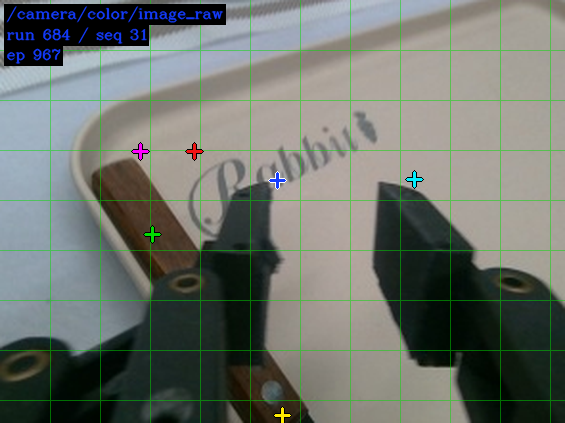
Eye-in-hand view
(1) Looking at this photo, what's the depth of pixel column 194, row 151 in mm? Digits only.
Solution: 162
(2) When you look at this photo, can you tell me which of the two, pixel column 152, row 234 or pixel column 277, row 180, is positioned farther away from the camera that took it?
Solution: pixel column 277, row 180
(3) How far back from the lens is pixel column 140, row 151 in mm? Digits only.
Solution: 156
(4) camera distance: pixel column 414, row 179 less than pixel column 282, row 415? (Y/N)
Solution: N
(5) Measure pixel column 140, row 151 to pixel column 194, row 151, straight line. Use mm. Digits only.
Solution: 20
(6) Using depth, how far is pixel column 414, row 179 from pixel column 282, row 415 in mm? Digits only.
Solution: 118
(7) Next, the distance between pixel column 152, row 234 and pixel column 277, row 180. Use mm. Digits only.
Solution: 56
